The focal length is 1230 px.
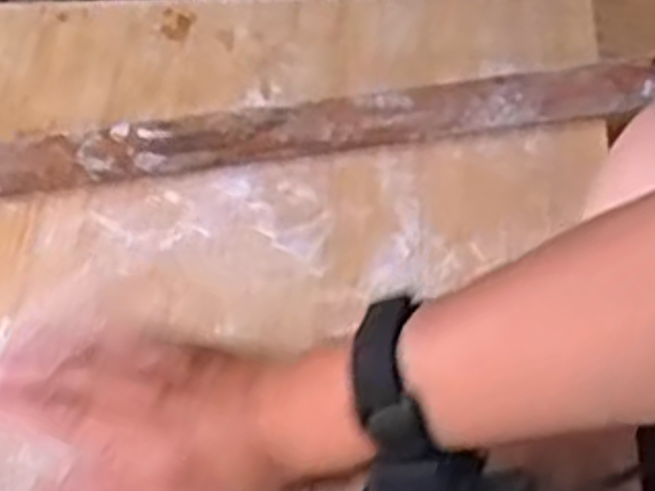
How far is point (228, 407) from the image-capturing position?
0.48 m

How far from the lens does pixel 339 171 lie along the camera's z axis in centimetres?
61.0

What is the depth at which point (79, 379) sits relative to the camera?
0.53m

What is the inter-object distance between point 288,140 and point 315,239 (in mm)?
53

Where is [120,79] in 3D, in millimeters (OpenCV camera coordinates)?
(-112, -90, 675)

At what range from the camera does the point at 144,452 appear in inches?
18.96

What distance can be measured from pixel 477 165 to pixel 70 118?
21.7 centimetres

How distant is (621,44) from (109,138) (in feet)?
1.44

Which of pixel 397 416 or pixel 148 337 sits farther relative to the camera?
pixel 148 337

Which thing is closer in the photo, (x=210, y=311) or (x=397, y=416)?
(x=397, y=416)

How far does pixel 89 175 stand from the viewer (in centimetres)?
61.3

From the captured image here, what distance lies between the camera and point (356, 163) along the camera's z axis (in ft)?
2.01

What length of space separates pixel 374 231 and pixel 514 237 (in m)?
0.07

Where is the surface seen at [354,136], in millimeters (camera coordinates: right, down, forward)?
(13, -53, 607)

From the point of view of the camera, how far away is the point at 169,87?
671mm

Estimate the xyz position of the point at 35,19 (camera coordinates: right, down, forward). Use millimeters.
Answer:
(-161, -125, 691)

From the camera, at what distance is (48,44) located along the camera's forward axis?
68.4 centimetres

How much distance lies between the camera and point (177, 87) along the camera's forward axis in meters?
0.67

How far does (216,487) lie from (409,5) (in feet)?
1.02

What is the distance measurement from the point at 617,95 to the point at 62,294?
0.28 m
